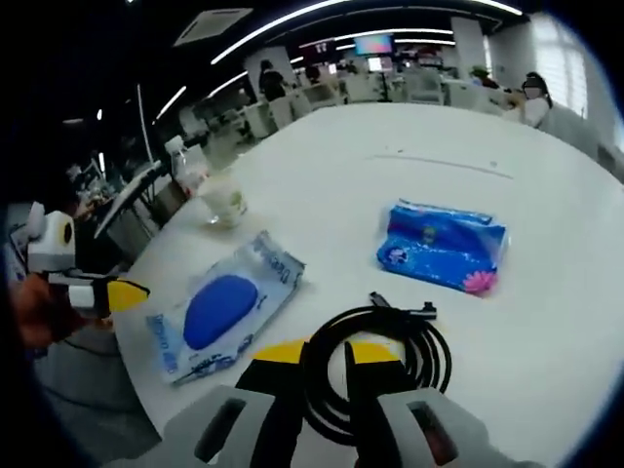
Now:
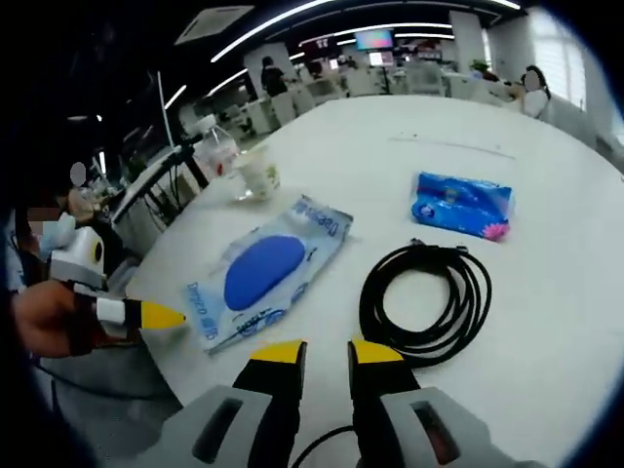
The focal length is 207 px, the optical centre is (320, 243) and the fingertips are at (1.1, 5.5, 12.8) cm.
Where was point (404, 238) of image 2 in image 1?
[364, 289]
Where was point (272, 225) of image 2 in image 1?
[230, 262]
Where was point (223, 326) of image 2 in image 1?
[181, 363]
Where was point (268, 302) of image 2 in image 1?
[219, 347]
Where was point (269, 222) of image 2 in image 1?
[227, 258]
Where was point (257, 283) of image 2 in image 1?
[212, 324]
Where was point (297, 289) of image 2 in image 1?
[244, 339]
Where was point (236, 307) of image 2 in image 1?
[193, 346]
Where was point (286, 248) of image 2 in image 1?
[239, 290]
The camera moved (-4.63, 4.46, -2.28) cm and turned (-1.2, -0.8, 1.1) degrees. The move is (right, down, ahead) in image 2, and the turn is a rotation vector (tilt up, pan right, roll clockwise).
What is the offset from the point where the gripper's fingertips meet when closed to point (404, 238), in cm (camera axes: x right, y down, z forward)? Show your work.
Match in image 1: (364, 289)
Lens distortion: small
With the camera's turn undone = (364, 289) rotated by (1.2, 0.8, -1.1) degrees = (368, 284)
Parallax in y = 284 − 238 = 46 px
Pixels from centre = 284 − 243 = 41 px
Depth = (focal length × move down − pixels from centre × move ahead) / parallax = (207 × 4.46 − 41 × (-2.28)) / 46 = (923.22 − (-93.48)) / 46 = 1016.7 / 46 = 22.1 cm
Right of the camera ≈ 9.5 cm
Down from the camera ≈ -0.5 cm
Offset = (right, down, depth) − fingertips = (9.5, -0.5, 22.1) − (1.1, 5.5, 12.8) = (8.4, -6.0, 9.3) cm
Between the fingers? no
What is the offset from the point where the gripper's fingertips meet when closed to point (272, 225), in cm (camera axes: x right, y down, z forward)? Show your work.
Match in image 1: (230, 262)
Lens distortion: too large to triangulate
Estimated depth ≈ 27.4 cm
Right of the camera = (x − centre x) × depth / focal length = (272 − 320) × 27.4 / 207 = -6.4 cm
Down from the camera = (y − centre y) × depth / focal length = (225 − 243) × 27.4 / 207 = -2.4 cm
Offset = (right, down, depth) − fingertips = (-6.4, -2.4, 27.4) − (1.1, 5.5, 12.8) = (-7.5, -7.9, 14.6) cm
Between the fingers? no
